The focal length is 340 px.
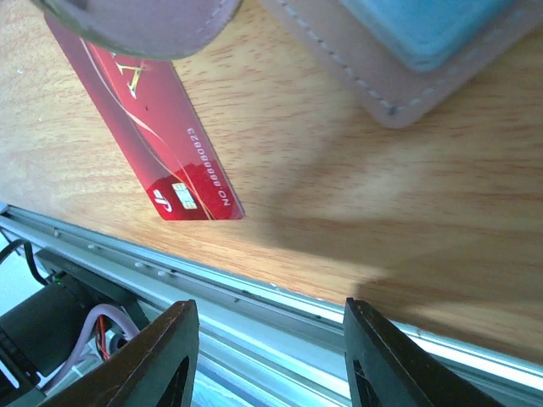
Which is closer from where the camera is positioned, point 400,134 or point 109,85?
point 400,134

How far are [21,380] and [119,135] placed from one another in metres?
0.230

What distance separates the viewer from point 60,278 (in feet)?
0.949

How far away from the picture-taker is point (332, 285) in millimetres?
100

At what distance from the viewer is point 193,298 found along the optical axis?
188mm

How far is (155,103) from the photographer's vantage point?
0.344 feet

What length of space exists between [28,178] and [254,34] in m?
0.255

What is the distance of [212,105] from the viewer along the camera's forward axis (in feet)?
0.295

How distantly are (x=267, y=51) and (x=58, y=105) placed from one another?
12.3 cm

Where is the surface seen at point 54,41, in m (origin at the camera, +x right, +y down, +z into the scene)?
(-0.079, -0.059, 0.122)

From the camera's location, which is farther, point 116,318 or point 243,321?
point 116,318

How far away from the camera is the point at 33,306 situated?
0.268 meters

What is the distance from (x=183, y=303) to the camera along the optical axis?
0.090 m

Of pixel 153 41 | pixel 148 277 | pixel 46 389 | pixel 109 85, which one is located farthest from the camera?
pixel 46 389

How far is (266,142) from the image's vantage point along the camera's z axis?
85mm

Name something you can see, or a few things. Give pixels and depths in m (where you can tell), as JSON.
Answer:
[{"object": "purple-grey cable", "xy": [86, 334]}, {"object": "aluminium rail", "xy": [280, 331], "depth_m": 0.149}]

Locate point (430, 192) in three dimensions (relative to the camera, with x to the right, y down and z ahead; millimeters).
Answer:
(32, -2, 66)

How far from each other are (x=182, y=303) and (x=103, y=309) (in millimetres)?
203
